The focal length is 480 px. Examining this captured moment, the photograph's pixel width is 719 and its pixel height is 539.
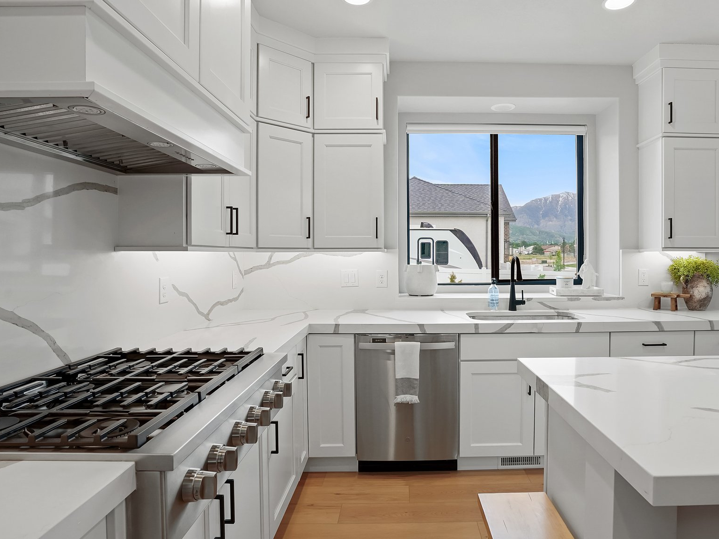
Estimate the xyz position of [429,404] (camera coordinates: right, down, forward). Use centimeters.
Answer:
(39, 75, 264)

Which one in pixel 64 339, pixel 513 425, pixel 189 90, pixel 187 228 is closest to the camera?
pixel 189 90

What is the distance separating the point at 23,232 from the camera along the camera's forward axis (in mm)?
1460

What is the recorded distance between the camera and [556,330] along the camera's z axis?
2.59 meters

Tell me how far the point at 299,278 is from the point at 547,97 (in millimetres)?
2096

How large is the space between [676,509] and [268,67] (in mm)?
2734

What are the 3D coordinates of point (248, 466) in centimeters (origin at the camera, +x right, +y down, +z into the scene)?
(-34, 62, 154)

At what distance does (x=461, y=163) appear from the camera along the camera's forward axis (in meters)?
3.60

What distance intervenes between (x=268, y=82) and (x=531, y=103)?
1.80 m

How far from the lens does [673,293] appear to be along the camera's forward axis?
10.1ft

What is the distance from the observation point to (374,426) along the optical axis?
268 centimetres

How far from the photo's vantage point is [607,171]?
330 cm

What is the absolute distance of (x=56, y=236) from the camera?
1600 mm

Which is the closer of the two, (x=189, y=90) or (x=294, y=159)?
(x=189, y=90)

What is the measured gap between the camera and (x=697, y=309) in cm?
297

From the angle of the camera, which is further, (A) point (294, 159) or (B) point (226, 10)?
(A) point (294, 159)

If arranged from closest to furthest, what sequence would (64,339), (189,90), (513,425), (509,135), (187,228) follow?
(189,90) → (64,339) → (187,228) → (513,425) → (509,135)

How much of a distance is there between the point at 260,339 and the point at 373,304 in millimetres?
1220

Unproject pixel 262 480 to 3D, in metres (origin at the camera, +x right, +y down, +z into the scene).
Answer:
(-0.34, 0.75, 1.73)

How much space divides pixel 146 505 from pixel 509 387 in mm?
2139

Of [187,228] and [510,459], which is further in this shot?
[510,459]

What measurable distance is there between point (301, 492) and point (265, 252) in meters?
1.48

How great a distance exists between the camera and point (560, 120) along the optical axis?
3507mm
